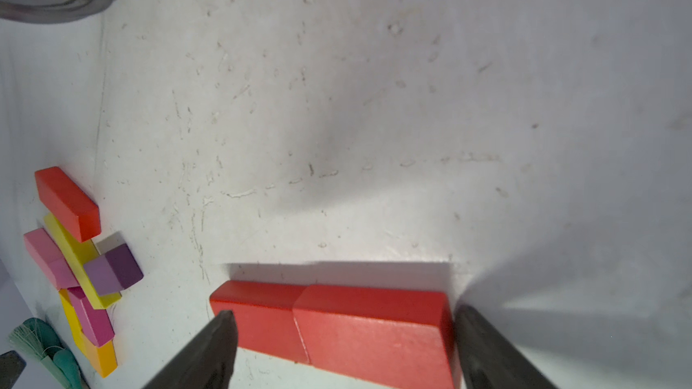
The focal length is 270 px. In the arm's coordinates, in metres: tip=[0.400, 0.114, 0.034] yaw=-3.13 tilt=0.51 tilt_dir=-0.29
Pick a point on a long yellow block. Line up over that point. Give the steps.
Long yellow block: at (77, 251)
Spot straight below the gripper: (355, 307)
Error right in the image: about -0.264 m
Error up in the image: about -0.060 m (measured parallel to the ground, though from here the point appears above the landing spot)
Image right, in the arm's axes = (cos(yaw), sin(yaw)) = (cos(-3.13), sin(-3.13)) = (-1.000, -0.012)
Image up, in the arm's axes = (-sin(yaw), cos(yaw)) = (0.012, -1.000)
Move = error right * image right + error up * image up = -0.264 * (-1.000, -0.012) + (-0.060) * (0.012, -1.000) = (0.263, 0.063) m
New position = tip + move = (0.400, 0.114) + (0.263, 0.063) = (0.663, 0.177) m
Length of the move = sqrt(0.263^2 + 0.063^2) = 0.270 m
Lined up to begin with (within 0.02 m)? 0.270 >= 0.02, so no
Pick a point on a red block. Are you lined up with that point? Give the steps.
Red block: at (259, 302)
Spot straight below the gripper: (355, 307)
Error right in the image: about -0.049 m
Error up in the image: about -0.018 m
Image right, in the arm's axes = (cos(yaw), sin(yaw)) = (cos(-3.13), sin(-3.13)) = (-1.000, -0.012)
Image up, in the arm's axes = (-sin(yaw), cos(yaw)) = (0.012, -1.000)
Move = error right * image right + error up * image up = -0.049 * (-1.000, -0.012) + (-0.018) * (0.012, -1.000) = (0.049, 0.019) m
New position = tip + move = (0.400, 0.114) + (0.049, 0.019) = (0.449, 0.133) m
Length of the move = sqrt(0.049^2 + 0.019^2) = 0.053 m
Lined up (within 0.02 m)? 0.053 >= 0.02, so no
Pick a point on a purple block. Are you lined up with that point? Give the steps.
Purple block: at (113, 270)
Spot straight below the gripper: (355, 307)
Error right in the image: about -0.196 m
Error up in the image: about -0.052 m (measured parallel to the ground, though from here the point appears above the landing spot)
Image right, in the arm's axes = (cos(yaw), sin(yaw)) = (cos(-3.13), sin(-3.13)) = (-1.000, -0.012)
Image up, in the arm's axes = (-sin(yaw), cos(yaw)) = (0.012, -1.000)
Move = error right * image right + error up * image up = -0.196 * (-1.000, -0.012) + (-0.052) * (0.012, -1.000) = (0.195, 0.054) m
New position = tip + move = (0.400, 0.114) + (0.195, 0.054) = (0.595, 0.168) m
Length of the move = sqrt(0.195^2 + 0.054^2) = 0.202 m
Lined up (within 0.02 m)? 0.202 >= 0.02, so no
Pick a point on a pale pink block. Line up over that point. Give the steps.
Pale pink block: at (42, 248)
Spot straight below the gripper: (355, 307)
Error right in the image: about -0.375 m
Error up in the image: about -0.093 m (measured parallel to the ground, though from here the point appears above the landing spot)
Image right, in the arm's axes = (cos(yaw), sin(yaw)) = (cos(-3.13), sin(-3.13)) = (-1.000, -0.012)
Image up, in the arm's axes = (-sin(yaw), cos(yaw)) = (0.012, -1.000)
Move = error right * image right + error up * image up = -0.375 * (-1.000, -0.012) + (-0.093) * (0.012, -1.000) = (0.374, 0.098) m
New position = tip + move = (0.400, 0.114) + (0.374, 0.098) = (0.774, 0.212) m
Length of the move = sqrt(0.374^2 + 0.098^2) = 0.387 m
Lined up to begin with (within 0.02 m)? 0.387 >= 0.02, so no
